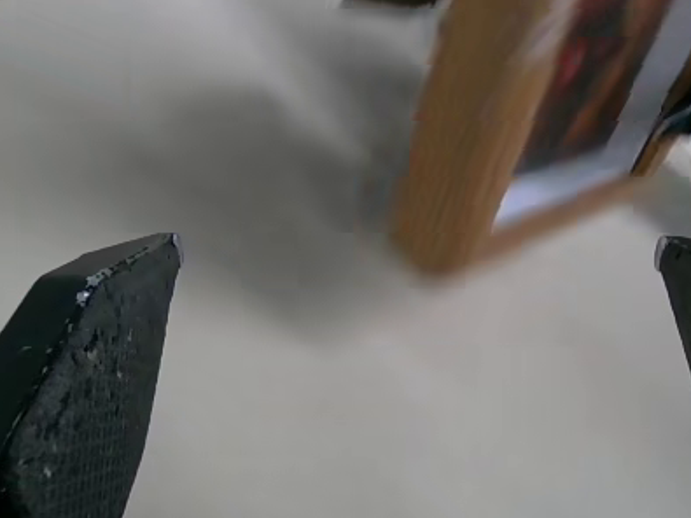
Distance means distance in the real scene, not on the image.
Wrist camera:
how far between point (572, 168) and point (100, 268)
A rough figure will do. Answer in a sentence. It's about 16 cm.
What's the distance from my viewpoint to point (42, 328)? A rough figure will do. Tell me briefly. 7 cm or so.
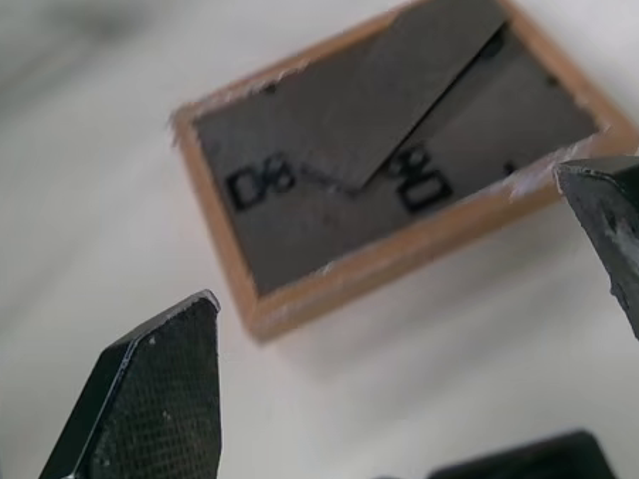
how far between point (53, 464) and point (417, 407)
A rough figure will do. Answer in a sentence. It's about 13 cm.
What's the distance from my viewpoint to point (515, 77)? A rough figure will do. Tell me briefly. 20 cm or so.
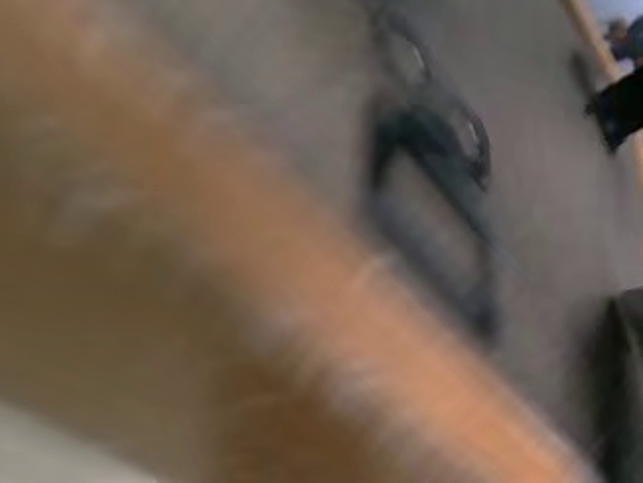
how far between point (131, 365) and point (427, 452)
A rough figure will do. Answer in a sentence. It's about 3 cm.
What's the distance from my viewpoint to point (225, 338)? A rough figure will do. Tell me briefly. 6 cm or so.
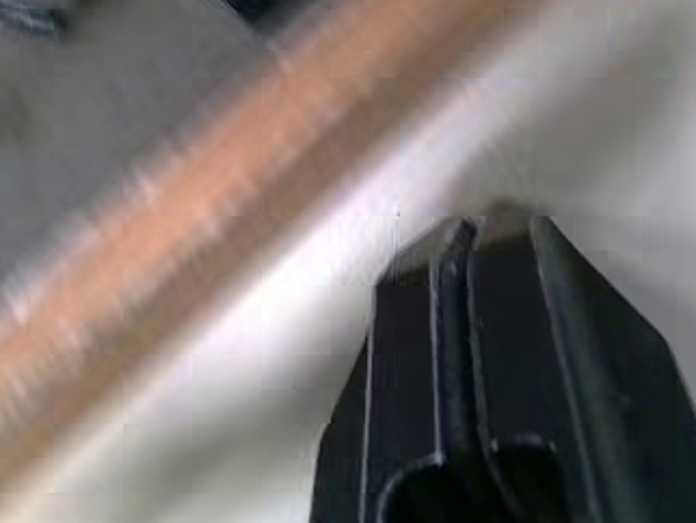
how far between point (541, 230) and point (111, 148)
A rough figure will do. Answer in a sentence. It's about 5 cm.
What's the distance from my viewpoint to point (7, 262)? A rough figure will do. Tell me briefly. 10 cm or so.
